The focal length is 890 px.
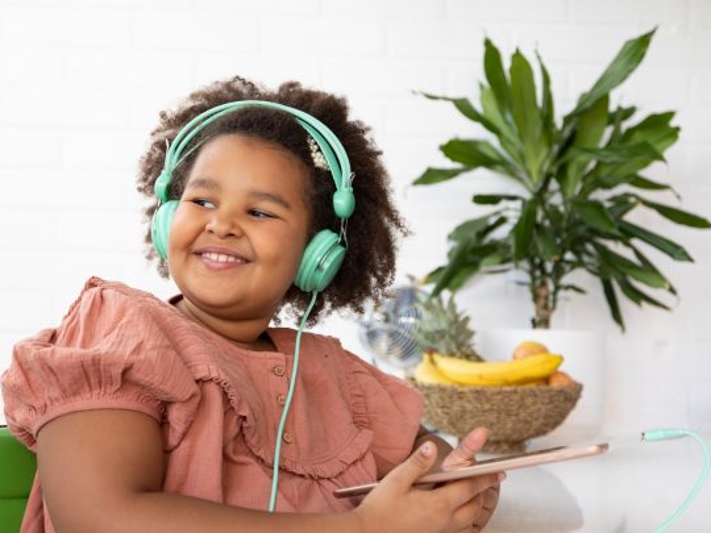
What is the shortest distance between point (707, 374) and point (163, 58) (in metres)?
1.80

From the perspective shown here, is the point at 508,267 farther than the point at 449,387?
Yes

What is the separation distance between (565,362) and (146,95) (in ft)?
4.39

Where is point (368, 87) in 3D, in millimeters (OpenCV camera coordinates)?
(34, -508, 2539)

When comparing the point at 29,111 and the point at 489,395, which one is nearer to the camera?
the point at 489,395

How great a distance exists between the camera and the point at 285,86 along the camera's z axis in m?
1.31

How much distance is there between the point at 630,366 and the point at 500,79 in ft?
3.03

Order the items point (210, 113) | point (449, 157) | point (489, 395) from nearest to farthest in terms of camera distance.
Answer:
1. point (210, 113)
2. point (489, 395)
3. point (449, 157)

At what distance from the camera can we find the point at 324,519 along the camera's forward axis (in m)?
0.81

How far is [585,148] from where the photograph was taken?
91.5 inches

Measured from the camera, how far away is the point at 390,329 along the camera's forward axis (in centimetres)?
237

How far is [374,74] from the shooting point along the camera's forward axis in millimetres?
2542

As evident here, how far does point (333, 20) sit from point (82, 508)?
79.1 inches

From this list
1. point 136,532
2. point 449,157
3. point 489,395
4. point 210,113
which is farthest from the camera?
point 449,157

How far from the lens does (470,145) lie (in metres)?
2.32

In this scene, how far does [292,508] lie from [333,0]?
1900 mm

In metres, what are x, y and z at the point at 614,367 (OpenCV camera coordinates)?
(0.75, 0.29, 2.61)

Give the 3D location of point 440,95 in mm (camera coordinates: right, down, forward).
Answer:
(243, -492, 2588)

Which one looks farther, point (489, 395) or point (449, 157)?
point (449, 157)

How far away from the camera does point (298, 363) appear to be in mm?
1130

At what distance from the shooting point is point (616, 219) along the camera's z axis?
7.66 ft

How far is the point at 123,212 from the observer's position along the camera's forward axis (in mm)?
2441

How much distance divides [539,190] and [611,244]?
0.43 m
